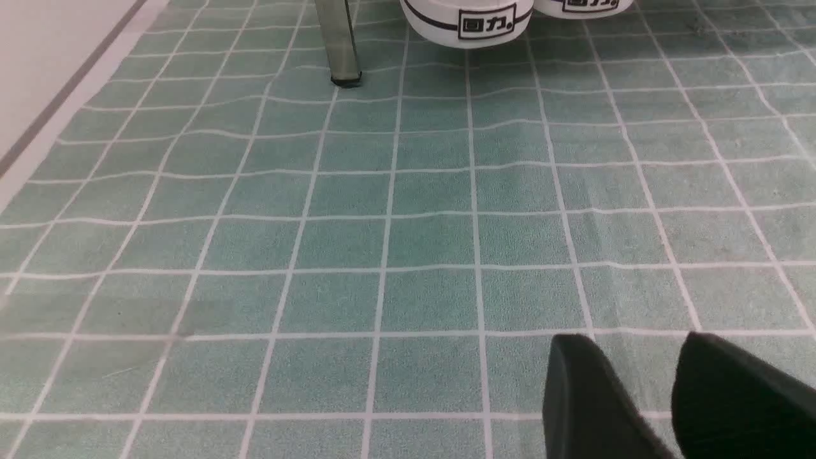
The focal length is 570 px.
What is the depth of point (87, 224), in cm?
32.8
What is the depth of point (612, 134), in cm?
35.4
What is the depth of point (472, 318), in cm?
26.4
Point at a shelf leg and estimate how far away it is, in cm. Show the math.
Location: (337, 44)
Edges: (324, 45), (354, 39)
Size in the image = √((354 - 324)² + (45 - 39)²) = 31 px
Real size ≈ 2.2 cm
Distance = focal length · real size / size in the image = 570 · 2.2 / 31 = 40.5 cm
